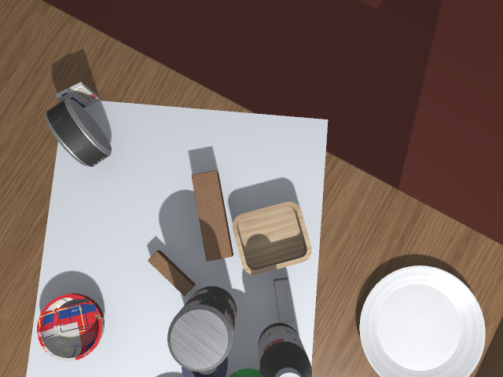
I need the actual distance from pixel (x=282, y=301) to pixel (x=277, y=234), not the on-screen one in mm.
Roughly 87mm
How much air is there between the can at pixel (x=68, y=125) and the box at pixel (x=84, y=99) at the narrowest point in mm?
Roughly 5mm
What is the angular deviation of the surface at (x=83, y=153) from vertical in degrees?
Roughly 35 degrees
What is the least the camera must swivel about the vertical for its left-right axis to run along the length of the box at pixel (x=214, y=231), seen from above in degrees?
Roughly 79 degrees
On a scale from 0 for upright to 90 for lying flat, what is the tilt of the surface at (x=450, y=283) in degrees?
Roughly 65 degrees
